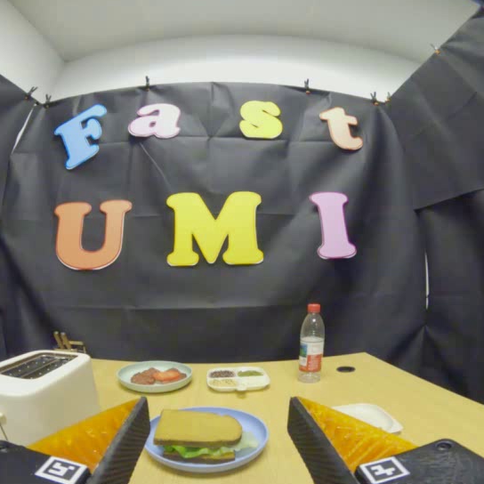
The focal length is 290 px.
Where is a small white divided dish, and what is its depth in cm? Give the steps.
Location: (237, 379)
Edge pixels: (205, 379), (270, 379)
Apparent span = 270 − 205 = 65 px
True span ≈ 16.6 cm
Depth = focal length × true span / apparent span = 290 × 16.6 / 65 = 74.1 cm
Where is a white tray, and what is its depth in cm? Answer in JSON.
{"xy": [368, 415], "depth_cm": 41.7}
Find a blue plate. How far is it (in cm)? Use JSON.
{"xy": [253, 457], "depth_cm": 31.8}
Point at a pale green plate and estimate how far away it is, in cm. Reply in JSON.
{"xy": [155, 376], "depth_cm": 69.9}
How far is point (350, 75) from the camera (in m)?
1.056
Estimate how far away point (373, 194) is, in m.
1.054
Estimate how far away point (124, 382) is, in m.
0.626
